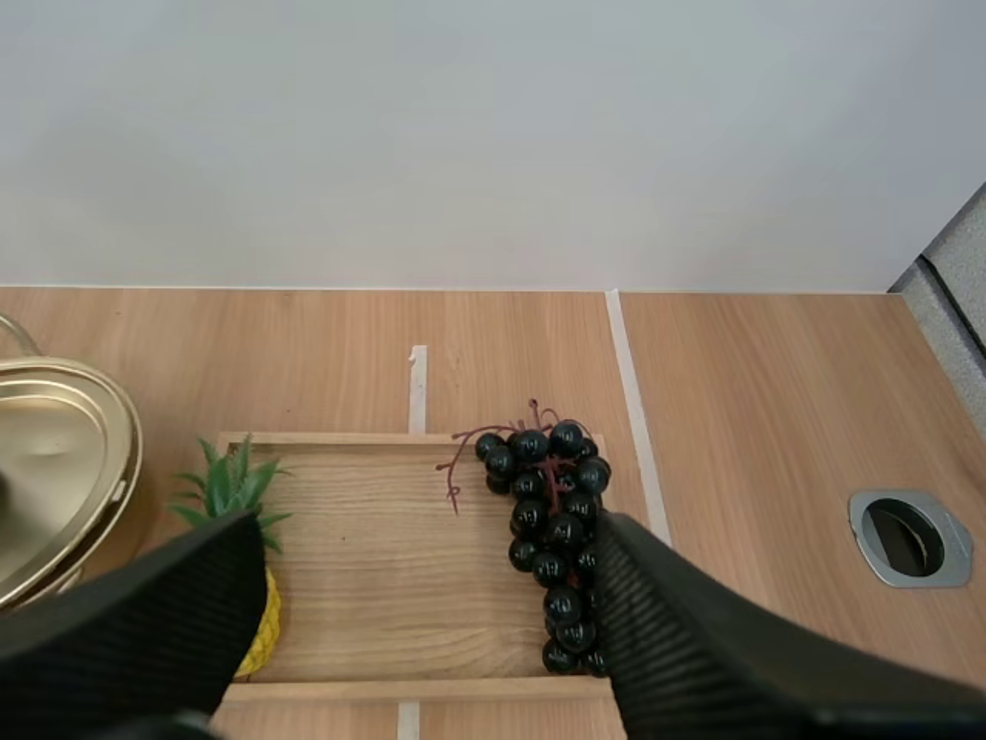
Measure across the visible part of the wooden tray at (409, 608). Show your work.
True size ≈ 15.8 cm
Edge pixels: (419, 435), (419, 699)
Apparent size = 699 − 435 = 264 px
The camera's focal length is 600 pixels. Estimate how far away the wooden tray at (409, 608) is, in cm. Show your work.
Depth = focal length × true size ÷ apparent size = 600 × 15.8 ÷ 264 = 35.9 cm
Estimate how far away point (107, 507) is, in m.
0.316
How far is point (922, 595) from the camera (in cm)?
38.8
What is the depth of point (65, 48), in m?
0.329
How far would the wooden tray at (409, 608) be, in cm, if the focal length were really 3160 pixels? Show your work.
Depth = focal length × true size ÷ apparent size = 3160 × 15.8 ÷ 264 = 189.1 cm
